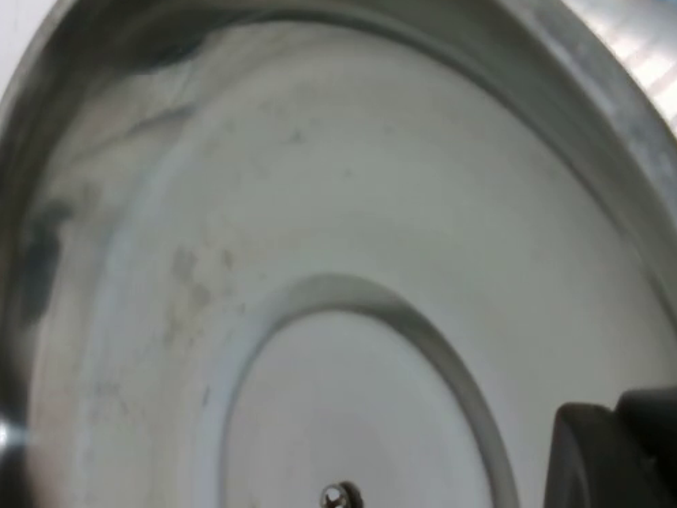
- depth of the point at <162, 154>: 8.1 in.
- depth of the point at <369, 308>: 7.1 in.
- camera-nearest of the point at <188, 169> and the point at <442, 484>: The point at <442, 484>.
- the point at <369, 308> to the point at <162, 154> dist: 2.6 in.
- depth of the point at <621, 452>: 3.7 in.
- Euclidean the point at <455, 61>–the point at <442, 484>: 3.3 in.
